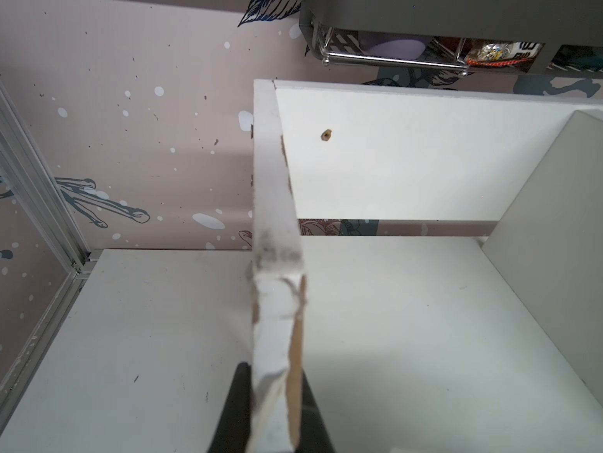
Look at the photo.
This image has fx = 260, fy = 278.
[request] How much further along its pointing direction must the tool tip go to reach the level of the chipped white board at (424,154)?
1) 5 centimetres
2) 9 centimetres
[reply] 2
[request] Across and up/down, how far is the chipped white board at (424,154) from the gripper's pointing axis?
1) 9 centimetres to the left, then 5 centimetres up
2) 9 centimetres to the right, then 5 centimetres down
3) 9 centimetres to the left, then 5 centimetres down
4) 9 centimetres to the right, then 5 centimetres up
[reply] 4
